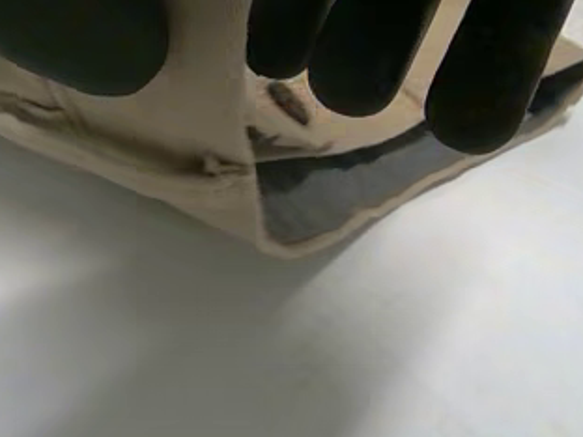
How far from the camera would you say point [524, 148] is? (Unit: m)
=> Close to 0.352 meters.
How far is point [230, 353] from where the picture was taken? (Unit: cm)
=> That's 19.5 centimeters.
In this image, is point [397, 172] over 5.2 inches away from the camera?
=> Yes.
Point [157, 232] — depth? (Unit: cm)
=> The depth is 21.2 centimeters.
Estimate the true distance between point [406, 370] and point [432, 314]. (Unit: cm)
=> Just about 2.8 centimeters.
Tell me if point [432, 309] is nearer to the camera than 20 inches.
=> Yes.
